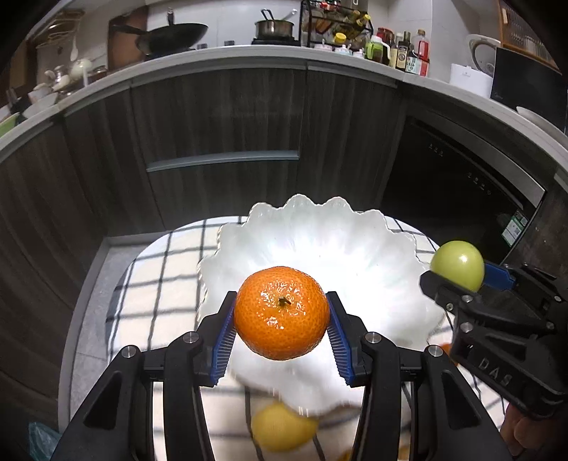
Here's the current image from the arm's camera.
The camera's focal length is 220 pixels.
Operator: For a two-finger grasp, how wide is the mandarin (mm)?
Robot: 45
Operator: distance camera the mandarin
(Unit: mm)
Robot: 87
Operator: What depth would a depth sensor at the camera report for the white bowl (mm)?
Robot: 320
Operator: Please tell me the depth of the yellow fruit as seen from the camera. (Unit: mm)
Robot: 128
